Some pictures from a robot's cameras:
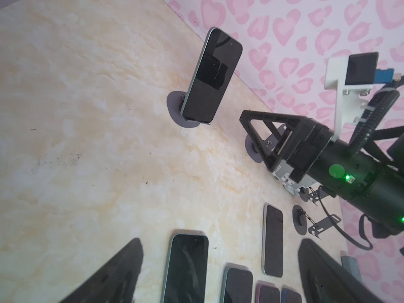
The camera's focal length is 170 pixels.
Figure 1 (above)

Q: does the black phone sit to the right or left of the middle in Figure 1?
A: Right.
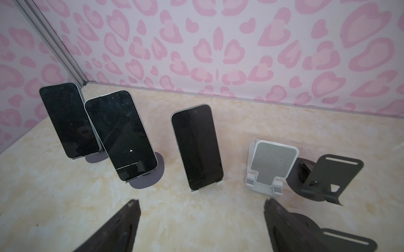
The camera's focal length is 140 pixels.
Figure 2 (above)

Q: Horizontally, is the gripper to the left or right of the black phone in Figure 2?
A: Right.
